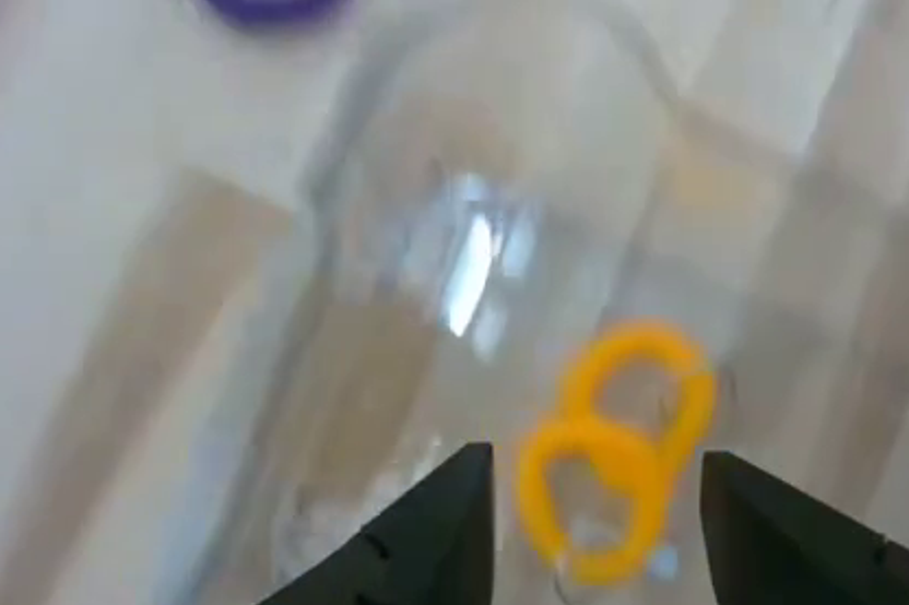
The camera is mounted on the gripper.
If the robot exchanged the positions of the orange keychain near (636, 459) and the purple spring keychain near (263, 9), would the purple spring keychain near (263, 9) appear on the right or left of the orange keychain near (636, 459)?
right

Which side of the orange keychain near (636, 459) would you tap to send it away from the middle of the picture, left or right?
left

